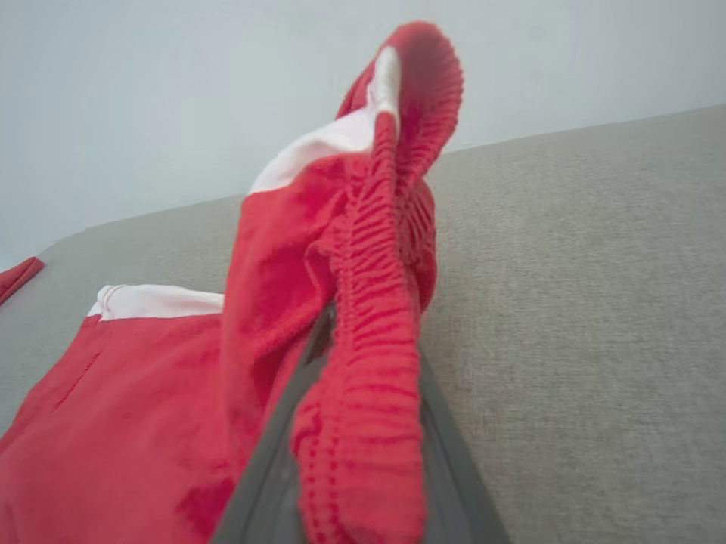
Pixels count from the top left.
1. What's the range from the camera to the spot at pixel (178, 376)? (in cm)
About 19.5 cm from the camera.
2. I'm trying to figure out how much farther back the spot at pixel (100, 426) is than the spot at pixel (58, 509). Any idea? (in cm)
By about 3.1 cm.
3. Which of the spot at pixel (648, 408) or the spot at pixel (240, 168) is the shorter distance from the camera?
The spot at pixel (648, 408), I think.
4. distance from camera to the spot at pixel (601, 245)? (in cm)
It's about 19.2 cm away.
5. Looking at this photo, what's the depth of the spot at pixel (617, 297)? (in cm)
16.4 cm or so.
